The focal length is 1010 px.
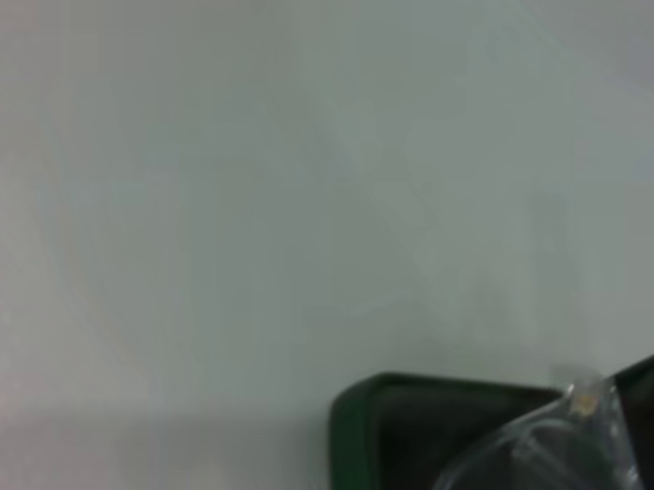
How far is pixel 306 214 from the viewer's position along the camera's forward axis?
0.238 m

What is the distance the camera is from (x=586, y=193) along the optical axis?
0.301 meters

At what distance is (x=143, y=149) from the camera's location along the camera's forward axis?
0.220 meters

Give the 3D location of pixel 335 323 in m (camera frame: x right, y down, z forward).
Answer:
(0.002, 0.018, 0.231)

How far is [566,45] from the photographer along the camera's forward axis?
322 millimetres

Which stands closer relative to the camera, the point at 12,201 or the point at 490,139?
the point at 12,201

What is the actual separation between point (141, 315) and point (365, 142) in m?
0.081

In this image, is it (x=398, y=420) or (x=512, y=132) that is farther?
(x=512, y=132)

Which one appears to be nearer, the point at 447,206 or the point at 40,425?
the point at 40,425

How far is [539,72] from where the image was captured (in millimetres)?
309

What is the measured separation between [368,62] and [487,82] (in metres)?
0.044

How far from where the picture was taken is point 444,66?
285 millimetres

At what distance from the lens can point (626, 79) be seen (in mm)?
334

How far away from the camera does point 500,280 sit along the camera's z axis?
0.266 metres

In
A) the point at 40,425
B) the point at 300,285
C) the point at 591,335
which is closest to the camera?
the point at 40,425

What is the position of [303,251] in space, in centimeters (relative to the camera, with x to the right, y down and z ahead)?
(-0.5, 0.2, 23.3)

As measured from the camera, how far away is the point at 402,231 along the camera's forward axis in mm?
253

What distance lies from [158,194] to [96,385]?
0.146 ft

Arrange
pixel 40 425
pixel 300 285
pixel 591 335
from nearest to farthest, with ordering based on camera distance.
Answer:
pixel 40 425
pixel 300 285
pixel 591 335

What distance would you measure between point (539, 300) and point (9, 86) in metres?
0.144

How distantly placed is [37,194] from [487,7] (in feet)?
0.526

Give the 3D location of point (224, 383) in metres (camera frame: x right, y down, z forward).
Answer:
(-0.021, 0.029, 0.210)

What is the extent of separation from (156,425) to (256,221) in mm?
54
